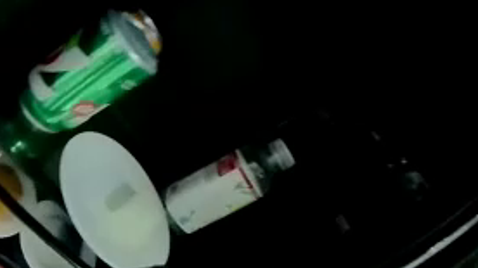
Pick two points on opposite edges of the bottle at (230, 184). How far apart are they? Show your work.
Actual span ~ 6.6 cm
Edge pixels: (218, 161), (242, 207)
Apparent span = sqrt((242 - 218)**2 + (207 - 161)**2) = 52 px
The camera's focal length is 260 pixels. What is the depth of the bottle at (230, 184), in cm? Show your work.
Distance from the camera = focal length * actual span / apparent span = 260 * 6.6 / 52 = 33.0 cm
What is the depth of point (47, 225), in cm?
36.5
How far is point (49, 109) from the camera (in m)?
0.20
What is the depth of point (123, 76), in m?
0.20
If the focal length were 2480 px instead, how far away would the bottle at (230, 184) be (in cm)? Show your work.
Distance from the camera = focal length * actual span / apparent span = 2480 * 6.6 / 52 = 314.8 cm
